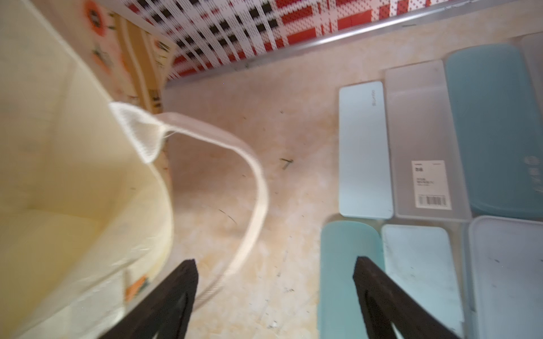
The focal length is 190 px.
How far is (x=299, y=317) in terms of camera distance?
0.252 m

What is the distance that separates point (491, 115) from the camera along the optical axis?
0.777 feet

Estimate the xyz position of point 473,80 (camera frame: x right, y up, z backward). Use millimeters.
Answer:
(273, 110, -258)

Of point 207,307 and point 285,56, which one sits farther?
point 285,56

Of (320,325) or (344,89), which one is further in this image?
(344,89)

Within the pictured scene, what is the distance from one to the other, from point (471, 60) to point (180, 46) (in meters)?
0.592

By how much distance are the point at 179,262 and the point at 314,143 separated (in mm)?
321

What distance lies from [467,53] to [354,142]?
197 millimetres

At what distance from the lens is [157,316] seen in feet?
0.235

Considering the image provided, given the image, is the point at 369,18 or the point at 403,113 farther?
the point at 369,18

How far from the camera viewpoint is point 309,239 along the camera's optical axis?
0.281 meters

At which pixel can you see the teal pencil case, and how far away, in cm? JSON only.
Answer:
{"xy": [346, 278], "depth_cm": 24.5}

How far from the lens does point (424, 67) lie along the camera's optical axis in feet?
0.960

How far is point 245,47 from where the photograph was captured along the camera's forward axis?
1.586 feet

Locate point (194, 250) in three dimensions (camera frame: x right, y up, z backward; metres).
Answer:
(-0.144, -0.144, -0.352)

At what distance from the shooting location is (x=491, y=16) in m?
0.293

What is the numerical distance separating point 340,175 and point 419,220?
0.107 m

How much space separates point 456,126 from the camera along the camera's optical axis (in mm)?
249
